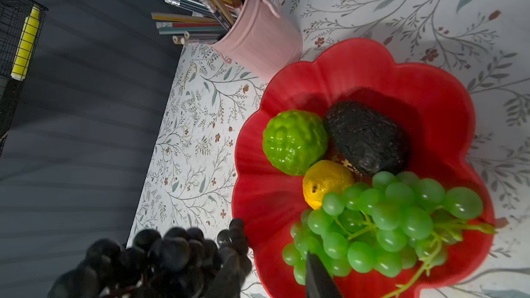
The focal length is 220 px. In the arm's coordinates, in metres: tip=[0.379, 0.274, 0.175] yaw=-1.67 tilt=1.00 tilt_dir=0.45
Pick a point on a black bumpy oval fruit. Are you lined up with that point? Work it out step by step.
Black bumpy oval fruit: at (371, 140)
Where the gripper would land if lowered straight down: (347, 247)
Offset right in the picture: about 0.025 m
Offset up in the picture: about 0.076 m
Picture right, in the arm's axes = (cos(yaw), sin(yaw)) = (cos(-1.67), sin(-1.67)) = (-0.099, -0.995)
Picture up, in the arm's axes = (-sin(yaw), cos(yaw)) = (0.995, -0.099)
Move = offset right * picture right + offset up * picture up = 0.025 * (-0.099, -0.995) + 0.076 * (0.995, -0.099) = (0.073, -0.032) m
Target = tip + move = (0.379, 0.274) + (0.073, -0.032) = (0.452, 0.242) m
Distance to move = sqrt(0.073^2 + (-0.032)^2) = 0.080 m
Lined up (within 0.02 m)? 0.080 >= 0.02, so no
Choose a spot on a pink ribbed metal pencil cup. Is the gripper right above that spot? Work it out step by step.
Pink ribbed metal pencil cup: at (262, 42)
Where the gripper would land if lowered straight down: (347, 247)
Offset right in the picture: about -0.081 m
Offset up in the picture: about 0.220 m
Picture right, in the arm's axes = (cos(yaw), sin(yaw)) = (cos(-1.67), sin(-1.67)) = (-0.099, -0.995)
Picture up, in the arm's axes = (-sin(yaw), cos(yaw)) = (0.995, -0.099)
Move = offset right * picture right + offset up * picture up = -0.081 * (-0.099, -0.995) + 0.220 * (0.995, -0.099) = (0.227, 0.059) m
Target = tip + move = (0.379, 0.274) + (0.227, 0.059) = (0.606, 0.333) m
Distance to move = sqrt(0.227^2 + 0.059^2) = 0.235 m
Lined up (within 0.02 m)? 0.235 >= 0.02, so no
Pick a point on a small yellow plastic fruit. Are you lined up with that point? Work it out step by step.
Small yellow plastic fruit: at (328, 176)
Where the gripper would land if lowered straight down: (347, 247)
Offset right in the picture: about -0.018 m
Offset up in the picture: about 0.054 m
Picture right, in the arm's axes = (cos(yaw), sin(yaw)) = (cos(-1.67), sin(-1.67)) = (-0.099, -0.995)
Picture up, in the arm's axes = (-sin(yaw), cos(yaw)) = (0.995, -0.099)
Move = offset right * picture right + offset up * picture up = -0.018 * (-0.099, -0.995) + 0.054 * (0.995, -0.099) = (0.056, 0.013) m
Target = tip + move = (0.379, 0.274) + (0.056, 0.013) = (0.435, 0.287) m
Distance to move = sqrt(0.056^2 + 0.013^2) = 0.057 m
Lined up (within 0.02 m)? 0.057 >= 0.02, so no
